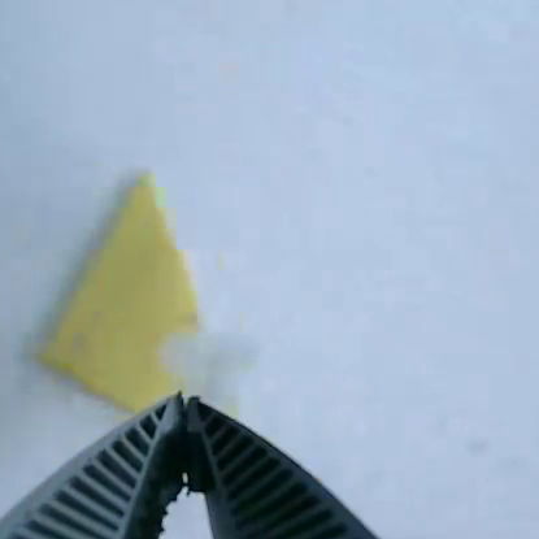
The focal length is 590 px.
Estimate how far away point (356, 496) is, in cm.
17.8
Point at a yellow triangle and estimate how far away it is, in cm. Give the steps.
Position in the image: (129, 305)
Edge pixels: (82, 261), (196, 328)
Apparent size = sqrt((196 - 82)**2 + (328 - 261)**2) = 132 px
Real size ~ 4.1 cm
Depth = focal length * real size / apparent size = 590 * 4.1 / 132 = 18.3 cm
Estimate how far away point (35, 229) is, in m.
0.182
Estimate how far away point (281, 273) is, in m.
0.191
